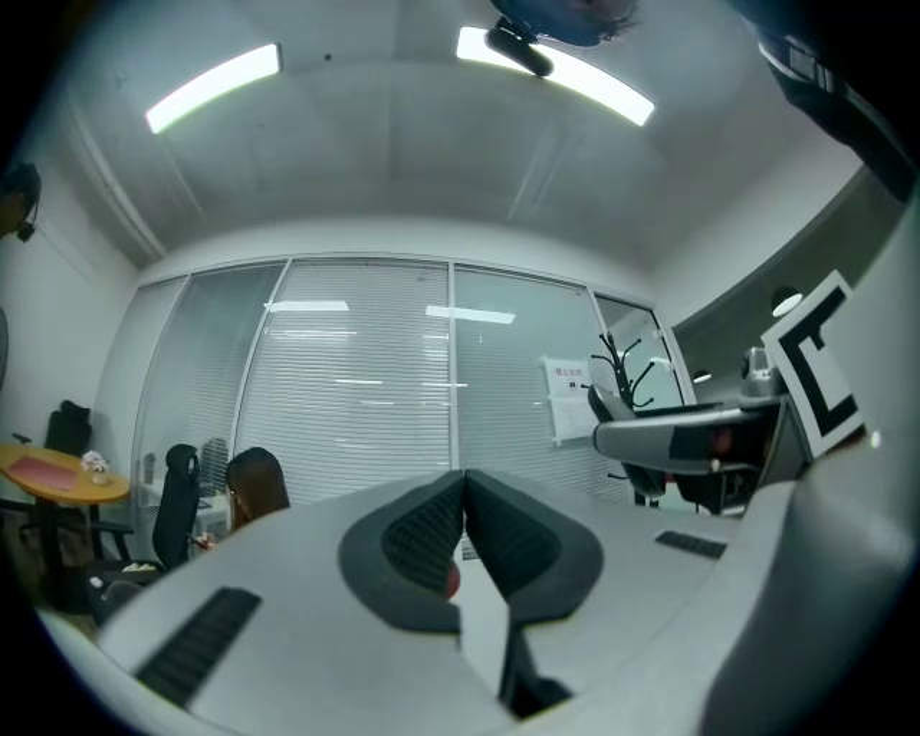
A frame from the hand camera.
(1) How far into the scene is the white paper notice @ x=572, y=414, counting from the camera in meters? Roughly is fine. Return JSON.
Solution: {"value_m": 1.08}
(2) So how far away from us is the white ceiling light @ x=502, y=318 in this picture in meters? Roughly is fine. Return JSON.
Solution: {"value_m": 1.23}
